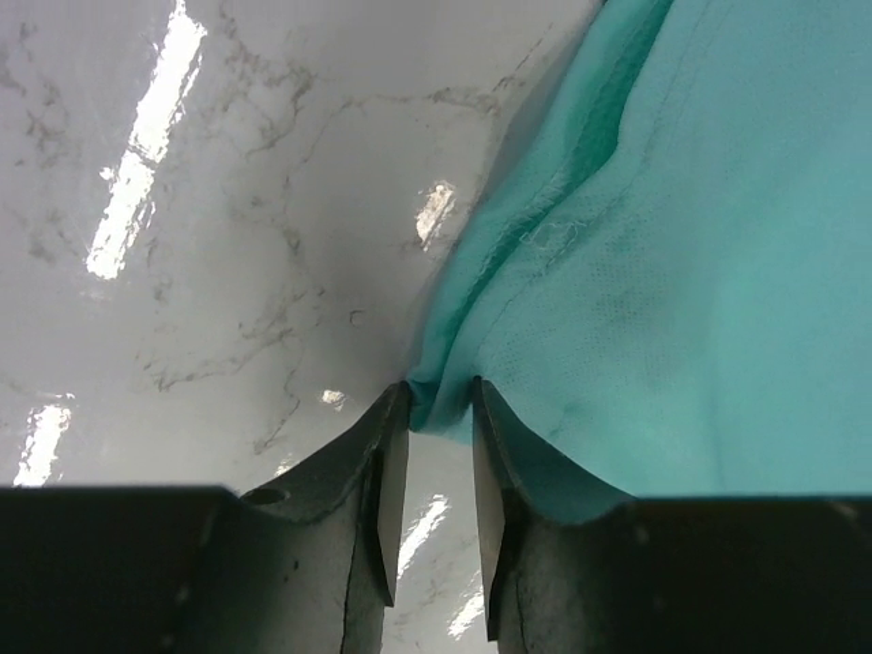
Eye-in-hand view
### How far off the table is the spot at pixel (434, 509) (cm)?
0.0cm

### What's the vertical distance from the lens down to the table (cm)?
12.3cm

